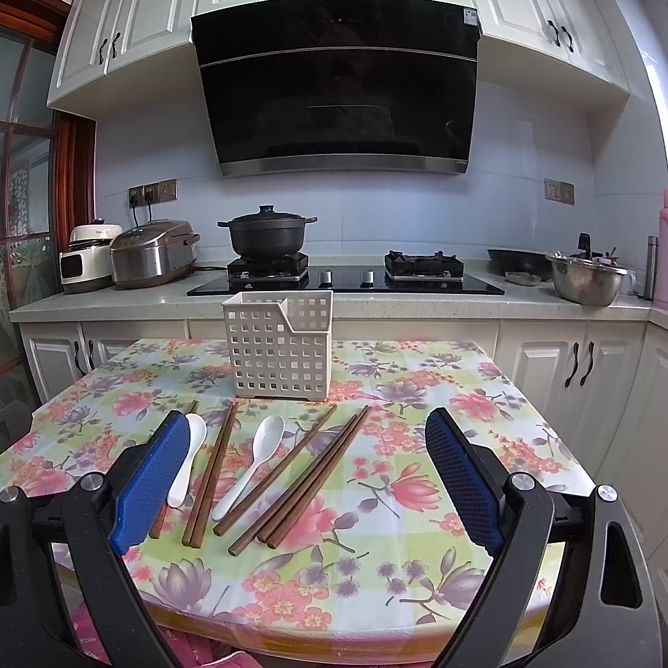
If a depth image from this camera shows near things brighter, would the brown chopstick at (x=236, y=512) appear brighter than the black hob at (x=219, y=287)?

yes

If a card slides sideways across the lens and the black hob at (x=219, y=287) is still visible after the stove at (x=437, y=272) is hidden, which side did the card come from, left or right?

right

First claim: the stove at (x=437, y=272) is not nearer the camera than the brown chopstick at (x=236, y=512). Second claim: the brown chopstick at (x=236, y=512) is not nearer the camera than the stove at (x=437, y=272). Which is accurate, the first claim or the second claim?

the first claim

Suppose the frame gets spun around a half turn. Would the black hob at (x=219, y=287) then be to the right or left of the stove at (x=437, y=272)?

right

